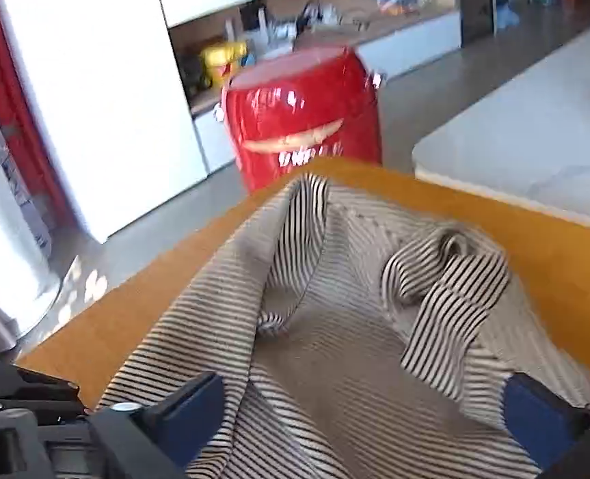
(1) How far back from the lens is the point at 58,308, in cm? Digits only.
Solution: 146.4
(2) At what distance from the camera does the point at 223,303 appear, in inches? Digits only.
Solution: 12.6
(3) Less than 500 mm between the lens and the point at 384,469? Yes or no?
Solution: yes
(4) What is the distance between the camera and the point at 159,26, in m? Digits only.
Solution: 1.614
